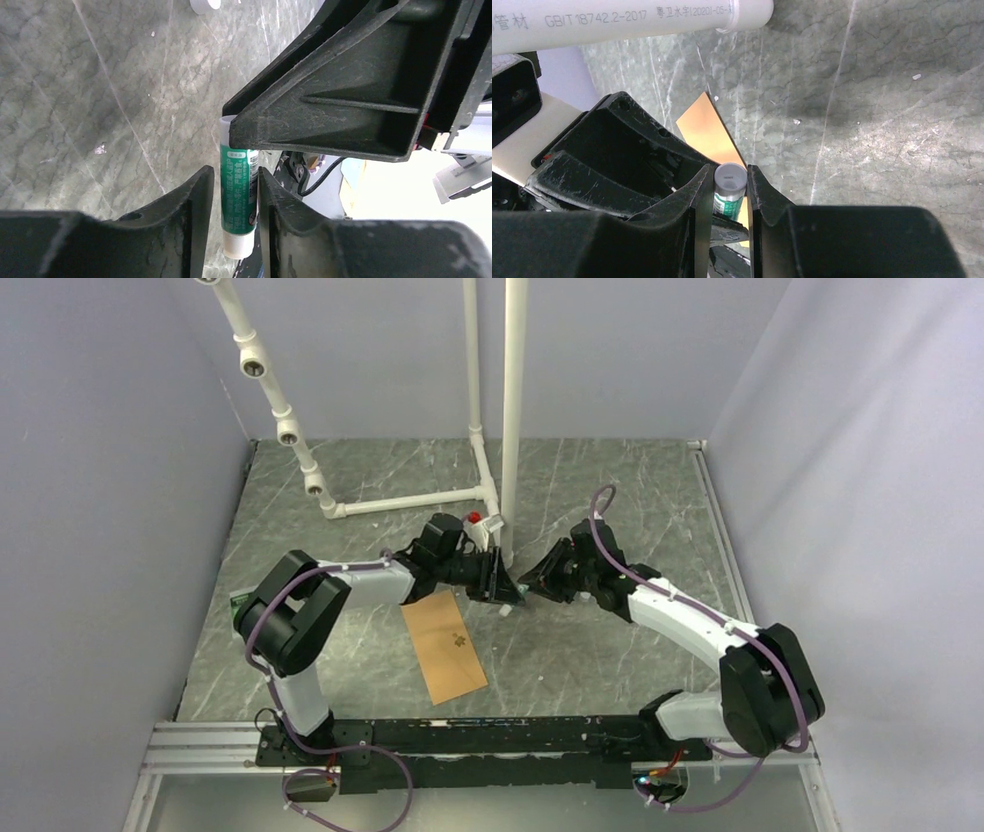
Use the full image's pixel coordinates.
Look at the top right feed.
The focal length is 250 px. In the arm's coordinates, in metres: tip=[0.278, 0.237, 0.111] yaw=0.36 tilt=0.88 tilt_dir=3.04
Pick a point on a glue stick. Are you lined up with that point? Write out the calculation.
Glue stick: at (729, 185)
Where the gripper would land if it went straight down: (733, 169)
Gap right in the picture: about 0.005 m
Gap up in the picture: about -0.004 m
Picture right, in the arm's axes = (cos(yaw), sin(yaw)) = (cos(0.36), sin(0.36)) = (0.936, 0.352)
Picture up, in the arm's axes = (-sin(yaw), cos(yaw)) = (-0.352, 0.936)
Move = gap right * picture right + gap up * picture up = 0.005 * (0.936, 0.352) + (-0.004) * (-0.352, 0.936) = (0.006, -0.002) m
Target = tip + move = (0.278, 0.237) + (0.006, -0.002) = (0.284, 0.235) m
Length of the move = sqrt(0.006^2 + (-0.002)^2) = 0.006 m
Lined up (within 0.02 m)? 0.006 < 0.02, so yes
